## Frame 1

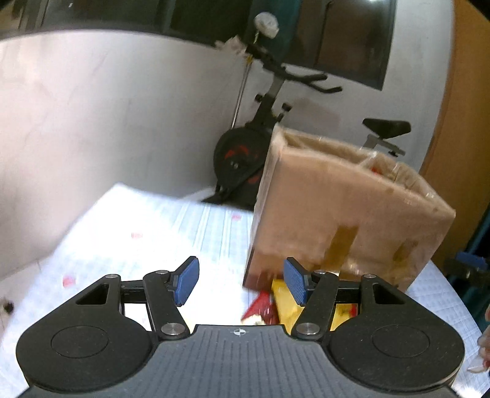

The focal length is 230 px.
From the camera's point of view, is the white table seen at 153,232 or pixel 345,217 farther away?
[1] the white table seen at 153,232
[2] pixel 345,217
[1]
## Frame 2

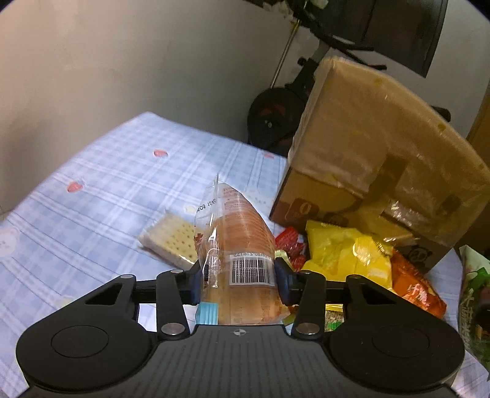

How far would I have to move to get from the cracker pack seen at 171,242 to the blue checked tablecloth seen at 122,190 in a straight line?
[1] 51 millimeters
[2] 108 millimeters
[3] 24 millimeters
[2]
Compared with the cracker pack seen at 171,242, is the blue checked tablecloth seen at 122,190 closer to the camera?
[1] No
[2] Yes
[1]
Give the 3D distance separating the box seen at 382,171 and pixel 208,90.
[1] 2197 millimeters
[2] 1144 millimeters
[2]
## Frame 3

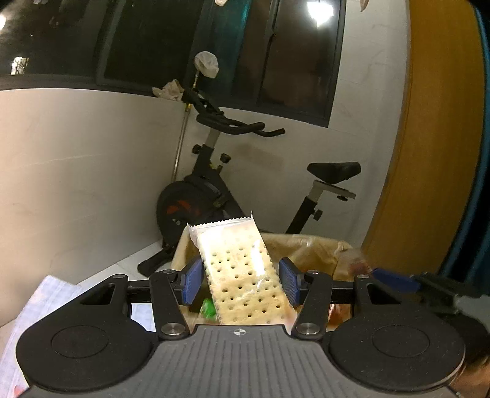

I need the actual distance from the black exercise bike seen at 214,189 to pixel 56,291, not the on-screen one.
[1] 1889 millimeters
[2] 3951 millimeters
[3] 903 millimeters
[3]
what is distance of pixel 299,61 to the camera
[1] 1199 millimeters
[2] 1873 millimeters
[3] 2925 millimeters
[1]
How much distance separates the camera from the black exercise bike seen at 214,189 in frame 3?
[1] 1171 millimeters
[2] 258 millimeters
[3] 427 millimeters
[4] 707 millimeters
[1]
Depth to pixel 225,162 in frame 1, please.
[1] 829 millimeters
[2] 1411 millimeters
[2]
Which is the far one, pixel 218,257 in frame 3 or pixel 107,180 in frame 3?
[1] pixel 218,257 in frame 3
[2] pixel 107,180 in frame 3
[2]
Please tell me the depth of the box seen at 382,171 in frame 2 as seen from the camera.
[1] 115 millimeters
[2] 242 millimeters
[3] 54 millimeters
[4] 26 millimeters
[2]
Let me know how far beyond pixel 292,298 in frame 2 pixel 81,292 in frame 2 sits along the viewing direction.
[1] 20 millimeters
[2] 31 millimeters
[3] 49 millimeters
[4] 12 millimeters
[3]
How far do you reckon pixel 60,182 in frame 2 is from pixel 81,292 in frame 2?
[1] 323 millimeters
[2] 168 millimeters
[2]
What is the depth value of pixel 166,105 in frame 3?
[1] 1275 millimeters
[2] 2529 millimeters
[1]
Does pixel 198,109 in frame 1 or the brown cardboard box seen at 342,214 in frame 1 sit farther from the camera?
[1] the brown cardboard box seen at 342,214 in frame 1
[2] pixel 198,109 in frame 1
[2]
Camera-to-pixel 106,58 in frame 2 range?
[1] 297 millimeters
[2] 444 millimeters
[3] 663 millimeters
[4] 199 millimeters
[3]
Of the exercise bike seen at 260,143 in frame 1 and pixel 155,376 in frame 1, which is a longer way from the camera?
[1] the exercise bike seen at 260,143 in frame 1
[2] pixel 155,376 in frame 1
[1]
